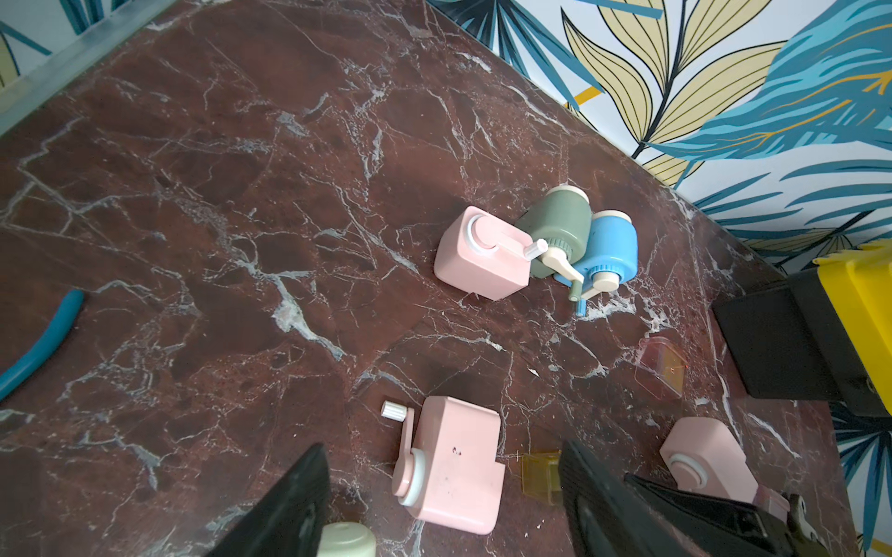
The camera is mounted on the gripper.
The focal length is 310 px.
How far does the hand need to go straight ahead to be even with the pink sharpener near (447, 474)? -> 7.5 centimetres
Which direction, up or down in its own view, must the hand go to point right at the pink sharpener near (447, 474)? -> Down
